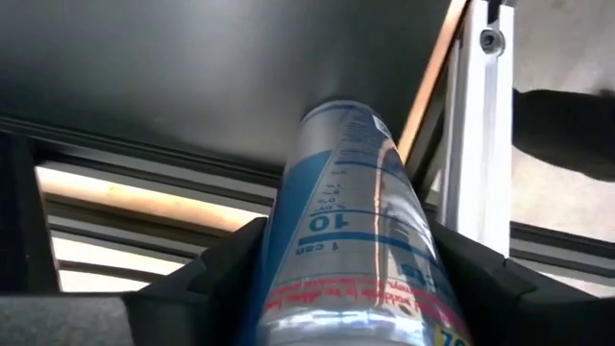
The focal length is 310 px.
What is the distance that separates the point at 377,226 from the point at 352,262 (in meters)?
0.014

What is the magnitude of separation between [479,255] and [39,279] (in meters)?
0.120

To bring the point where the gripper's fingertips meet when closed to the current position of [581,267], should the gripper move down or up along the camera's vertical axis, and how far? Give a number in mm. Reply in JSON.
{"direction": "down", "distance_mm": 40}

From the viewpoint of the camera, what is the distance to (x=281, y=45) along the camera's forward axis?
0.155 meters

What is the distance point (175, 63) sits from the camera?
164mm

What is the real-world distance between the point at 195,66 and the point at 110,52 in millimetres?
46

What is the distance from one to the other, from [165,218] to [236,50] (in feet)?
0.391

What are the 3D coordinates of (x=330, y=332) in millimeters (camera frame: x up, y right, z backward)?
(-27, 3, -54)

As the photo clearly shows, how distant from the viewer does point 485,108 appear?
0.120m

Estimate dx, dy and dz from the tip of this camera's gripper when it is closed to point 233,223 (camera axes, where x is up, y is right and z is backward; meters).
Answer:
(-0.012, -0.060, -0.093)

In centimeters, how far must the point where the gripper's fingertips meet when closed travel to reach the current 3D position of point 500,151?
6.6

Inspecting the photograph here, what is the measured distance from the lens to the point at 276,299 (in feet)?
0.203

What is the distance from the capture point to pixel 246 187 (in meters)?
0.189

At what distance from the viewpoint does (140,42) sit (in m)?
0.159

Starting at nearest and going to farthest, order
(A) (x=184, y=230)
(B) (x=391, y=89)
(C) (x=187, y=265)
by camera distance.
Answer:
(C) (x=187, y=265), (B) (x=391, y=89), (A) (x=184, y=230)

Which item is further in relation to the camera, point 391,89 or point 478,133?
point 391,89

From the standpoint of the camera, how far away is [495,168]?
112mm

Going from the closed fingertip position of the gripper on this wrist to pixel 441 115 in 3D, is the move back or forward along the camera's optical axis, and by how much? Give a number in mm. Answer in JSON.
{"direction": "forward", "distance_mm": 49}

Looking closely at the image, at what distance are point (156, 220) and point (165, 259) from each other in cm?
2.9

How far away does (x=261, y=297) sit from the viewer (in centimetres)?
6.6

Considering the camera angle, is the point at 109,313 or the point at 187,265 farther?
the point at 187,265

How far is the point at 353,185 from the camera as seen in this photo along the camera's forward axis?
0.288 feet

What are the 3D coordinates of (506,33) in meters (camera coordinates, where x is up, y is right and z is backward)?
(0.058, 0.080, -0.126)

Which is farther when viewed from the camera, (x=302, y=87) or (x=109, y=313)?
(x=302, y=87)

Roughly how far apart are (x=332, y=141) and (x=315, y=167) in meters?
0.018

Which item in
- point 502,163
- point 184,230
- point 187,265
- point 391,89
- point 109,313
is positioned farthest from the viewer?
point 184,230

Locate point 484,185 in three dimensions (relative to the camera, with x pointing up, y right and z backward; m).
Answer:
(-0.004, 0.063, -0.112)
